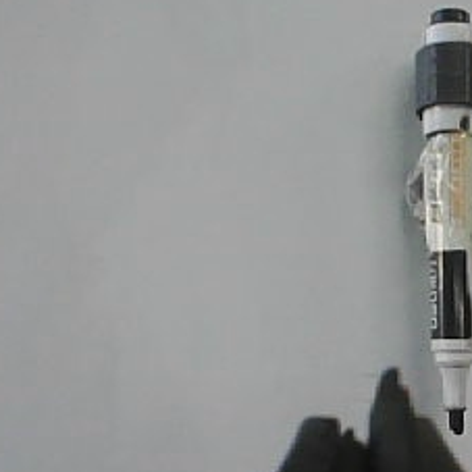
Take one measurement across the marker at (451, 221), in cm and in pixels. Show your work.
True size ~ 13.8 cm
Opposite edges: (451, 9), (451, 427)
Apparent size = 427 - 9 = 418 px
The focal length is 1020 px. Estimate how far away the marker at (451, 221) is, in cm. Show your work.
Depth = focal length * true size / apparent size = 1020 * 13.8 / 418 = 33.7 cm
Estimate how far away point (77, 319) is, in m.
0.37
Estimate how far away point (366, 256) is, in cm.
35.9
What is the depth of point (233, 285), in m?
0.36
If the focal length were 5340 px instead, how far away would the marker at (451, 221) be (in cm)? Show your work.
Depth = focal length * true size / apparent size = 5340 * 13.8 / 418 = 176.3 cm
